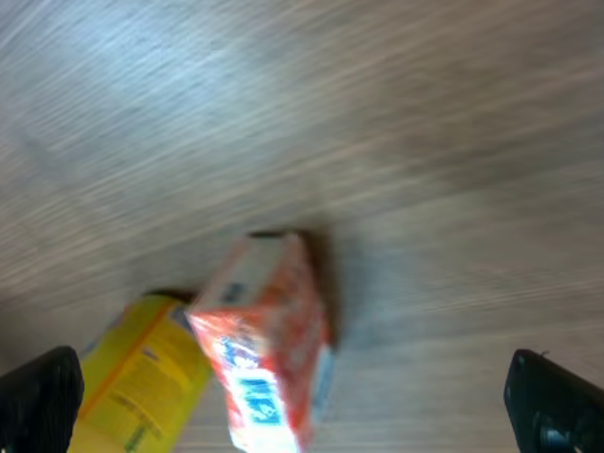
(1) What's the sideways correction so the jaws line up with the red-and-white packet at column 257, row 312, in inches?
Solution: 0.5in to the left
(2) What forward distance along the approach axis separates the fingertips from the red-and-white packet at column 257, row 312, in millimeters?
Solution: 47mm
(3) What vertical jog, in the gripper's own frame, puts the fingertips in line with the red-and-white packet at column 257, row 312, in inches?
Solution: 0.9in down
